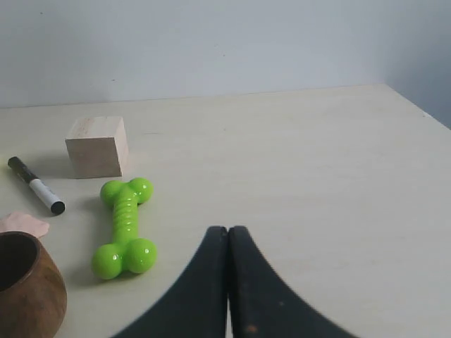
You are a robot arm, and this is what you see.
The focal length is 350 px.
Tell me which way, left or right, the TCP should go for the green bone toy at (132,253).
Left

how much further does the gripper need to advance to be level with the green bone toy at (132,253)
Approximately 0.160 m

